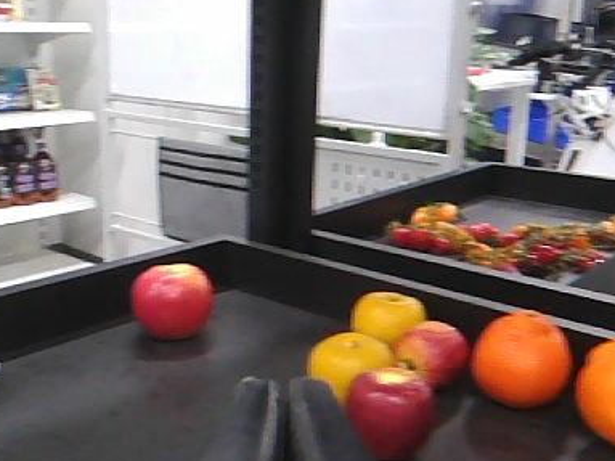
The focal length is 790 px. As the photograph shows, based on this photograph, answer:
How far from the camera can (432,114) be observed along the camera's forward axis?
1684mm

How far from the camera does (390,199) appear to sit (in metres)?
1.427

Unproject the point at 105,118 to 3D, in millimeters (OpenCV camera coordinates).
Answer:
(-619, -343, 2420)

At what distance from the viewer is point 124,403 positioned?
76.8cm

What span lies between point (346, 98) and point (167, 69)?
617mm

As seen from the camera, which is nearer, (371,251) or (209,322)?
(209,322)

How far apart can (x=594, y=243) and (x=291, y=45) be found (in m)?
0.631

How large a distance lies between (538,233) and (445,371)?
0.627 metres

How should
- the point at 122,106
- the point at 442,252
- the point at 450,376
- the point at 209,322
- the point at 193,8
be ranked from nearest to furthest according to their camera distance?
the point at 450,376 < the point at 209,322 < the point at 442,252 < the point at 193,8 < the point at 122,106

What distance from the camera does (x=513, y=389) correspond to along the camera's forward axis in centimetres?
76.9

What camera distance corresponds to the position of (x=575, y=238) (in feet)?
4.292

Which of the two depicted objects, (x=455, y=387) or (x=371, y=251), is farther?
(x=371, y=251)

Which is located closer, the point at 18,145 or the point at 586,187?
the point at 586,187

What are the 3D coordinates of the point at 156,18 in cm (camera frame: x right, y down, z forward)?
(-41.3, -57.9, 217.4)

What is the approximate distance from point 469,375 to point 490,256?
15.24 inches

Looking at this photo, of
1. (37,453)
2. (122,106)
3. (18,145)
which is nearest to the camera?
(37,453)

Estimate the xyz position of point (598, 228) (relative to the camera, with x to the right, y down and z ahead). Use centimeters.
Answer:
(49.3, -0.2, 137.6)

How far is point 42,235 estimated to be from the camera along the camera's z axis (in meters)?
3.040

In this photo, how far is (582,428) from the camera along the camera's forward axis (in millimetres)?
762

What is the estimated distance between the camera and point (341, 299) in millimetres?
1002

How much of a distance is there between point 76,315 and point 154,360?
5.09 inches

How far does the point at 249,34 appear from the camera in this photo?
1077 mm

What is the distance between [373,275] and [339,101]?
0.933 metres
